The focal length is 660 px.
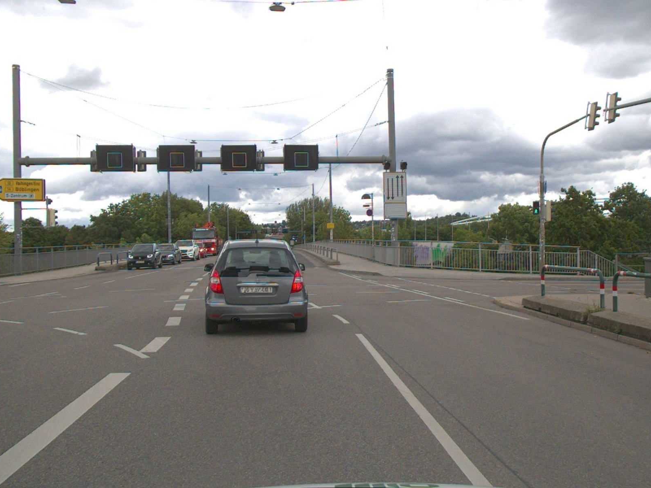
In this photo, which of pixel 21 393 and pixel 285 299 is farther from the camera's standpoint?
pixel 285 299

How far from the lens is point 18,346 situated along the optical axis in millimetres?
10341

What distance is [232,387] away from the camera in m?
7.18

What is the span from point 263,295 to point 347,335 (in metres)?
1.59

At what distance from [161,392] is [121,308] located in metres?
9.86

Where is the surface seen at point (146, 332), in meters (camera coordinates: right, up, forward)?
(-3.12, -1.48, 11.63)

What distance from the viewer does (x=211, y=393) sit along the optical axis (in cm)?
686

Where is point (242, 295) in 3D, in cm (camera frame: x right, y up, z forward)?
(-131, -78, 1043)

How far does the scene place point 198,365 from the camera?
850 cm

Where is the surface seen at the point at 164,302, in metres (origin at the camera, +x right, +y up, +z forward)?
(-4.23, -1.47, 17.50)

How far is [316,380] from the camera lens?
7324mm

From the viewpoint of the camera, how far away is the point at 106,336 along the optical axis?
1125 cm

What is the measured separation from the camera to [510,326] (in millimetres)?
11966

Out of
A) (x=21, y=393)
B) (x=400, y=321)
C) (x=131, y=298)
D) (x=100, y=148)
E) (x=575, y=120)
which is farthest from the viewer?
(x=100, y=148)

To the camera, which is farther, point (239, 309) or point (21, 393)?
point (239, 309)

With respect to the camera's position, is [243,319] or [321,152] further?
[321,152]

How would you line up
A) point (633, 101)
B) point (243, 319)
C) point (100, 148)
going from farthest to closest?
point (100, 148) → point (633, 101) → point (243, 319)

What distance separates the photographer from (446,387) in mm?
6960

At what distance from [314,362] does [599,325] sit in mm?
5595

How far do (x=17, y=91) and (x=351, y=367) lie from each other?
3189 centimetres

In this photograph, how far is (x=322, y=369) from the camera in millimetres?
8008

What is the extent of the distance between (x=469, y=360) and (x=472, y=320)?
449 cm

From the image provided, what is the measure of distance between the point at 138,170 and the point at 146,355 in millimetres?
27608
